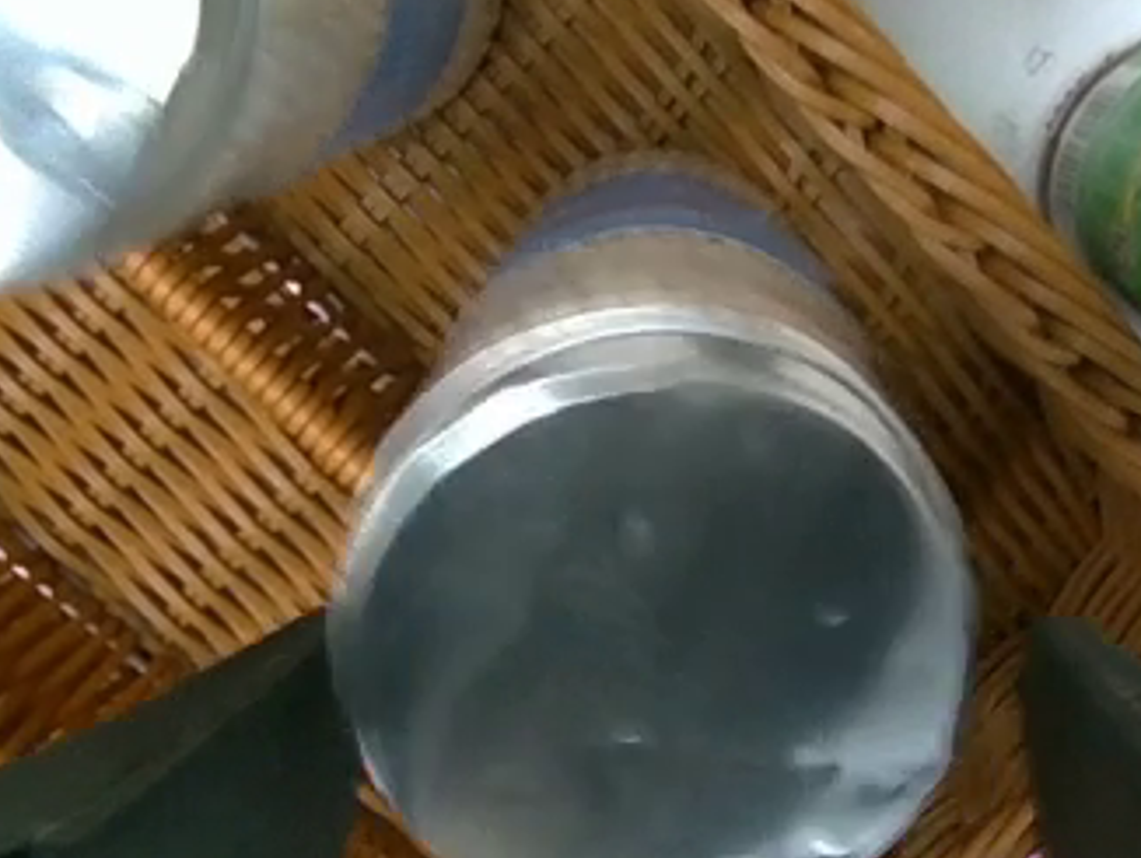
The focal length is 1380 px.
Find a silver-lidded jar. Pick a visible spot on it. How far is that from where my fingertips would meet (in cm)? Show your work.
Where the fingertips would meet: at (690, 644), depth ≈ 14.9 cm
Silver-lidded jar: at (652, 653), depth ≈ 11.9 cm
Forward = object depth - fingertip depth = 11.9 - 14.9 = -3.0 cm
Right of the fingertips ≈ -0.2 cm
Down from the fingertips ≈ -0.3 cm
Total distance = sqrt(forward^2 + right^2 + down^2) = sqrt((-3.0)^2 + (-0.2)^2 + (-0.3)^2) = 3.0 cm
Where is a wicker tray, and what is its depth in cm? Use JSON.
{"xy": [1048, 386], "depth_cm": 22.4}
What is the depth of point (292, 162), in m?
0.151
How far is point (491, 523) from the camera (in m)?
0.115
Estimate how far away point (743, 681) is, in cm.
12.1
